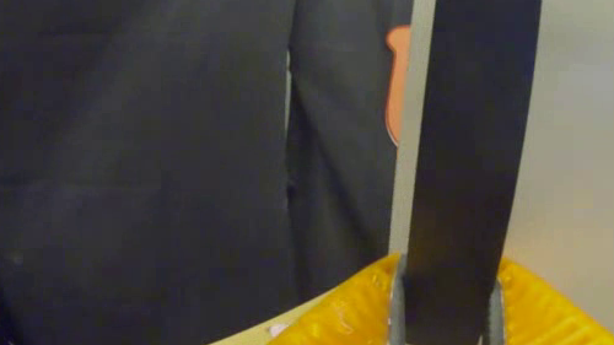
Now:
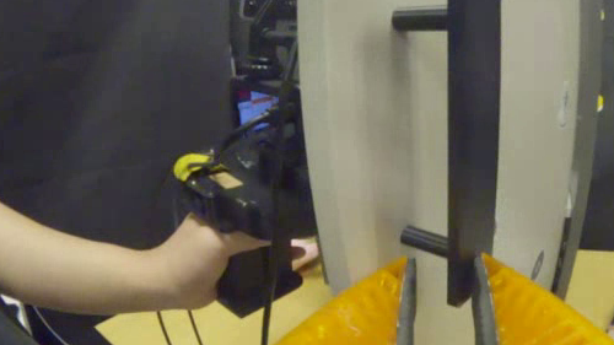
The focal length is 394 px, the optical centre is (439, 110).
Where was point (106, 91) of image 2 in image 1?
[125, 76]
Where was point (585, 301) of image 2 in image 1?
out of view
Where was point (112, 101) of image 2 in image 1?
[130, 88]
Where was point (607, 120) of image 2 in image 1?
out of view
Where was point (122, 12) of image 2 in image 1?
out of view
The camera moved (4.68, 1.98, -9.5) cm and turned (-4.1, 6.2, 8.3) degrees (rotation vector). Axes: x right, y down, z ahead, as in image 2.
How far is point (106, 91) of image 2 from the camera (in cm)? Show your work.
Same point in image 1: (125, 76)
Lens distortion: too large to triangulate
Estimated depth ≈ 45.7 cm
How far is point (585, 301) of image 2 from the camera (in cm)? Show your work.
Same point in image 1: out of view, so can't triangulate
Estimated depth ≈ 63.1 cm
